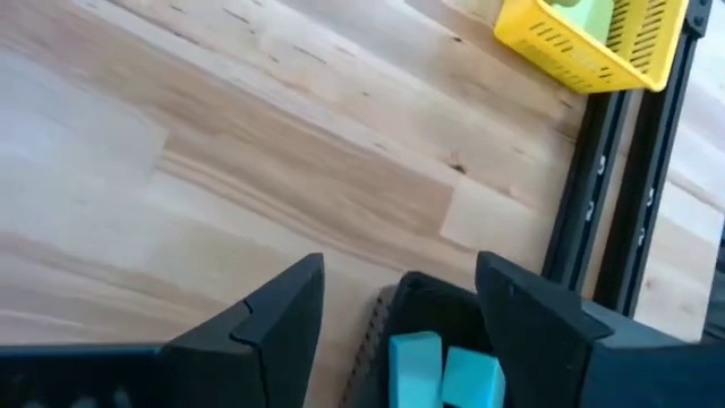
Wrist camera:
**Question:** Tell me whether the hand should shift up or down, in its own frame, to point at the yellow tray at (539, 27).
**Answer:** Up.

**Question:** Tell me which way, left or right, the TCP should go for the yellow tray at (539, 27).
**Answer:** Right.

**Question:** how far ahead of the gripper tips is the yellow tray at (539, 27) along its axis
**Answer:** Approximately 6.2 in.

